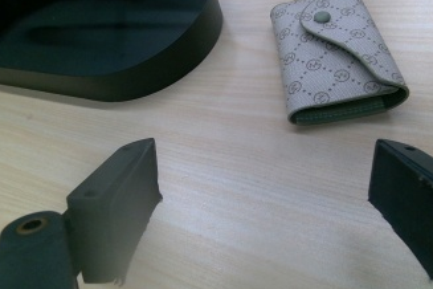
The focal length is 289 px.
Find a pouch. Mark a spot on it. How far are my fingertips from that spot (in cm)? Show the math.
Where the fingertips would meet: at (260, 153), depth ~ 11.2 cm
Pouch: at (338, 55), depth ~ 17.0 cm
Forward = object depth - fingertip depth = 17.0 - 11.2 = 5.8 cm
Right of the fingertips ~ 5.1 cm
Down from the fingertips ~ -5.5 cm
Straight-line distance = sqrt(forward**2 + right**2 + down**2) = sqrt(5.8**2 + 5.1**2 + (-5.5)**2) = 9.5 cm
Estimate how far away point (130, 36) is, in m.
0.271
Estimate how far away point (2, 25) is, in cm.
34.0
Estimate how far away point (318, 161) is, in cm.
16.1
